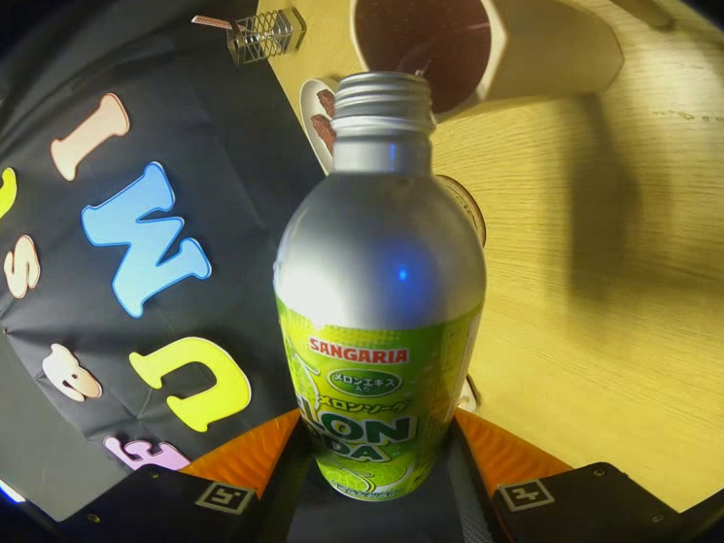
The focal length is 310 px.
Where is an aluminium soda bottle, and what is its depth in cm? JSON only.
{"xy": [379, 266], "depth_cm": 7.0}
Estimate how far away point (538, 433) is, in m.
0.321
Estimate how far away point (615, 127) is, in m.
0.106
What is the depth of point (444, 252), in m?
0.075
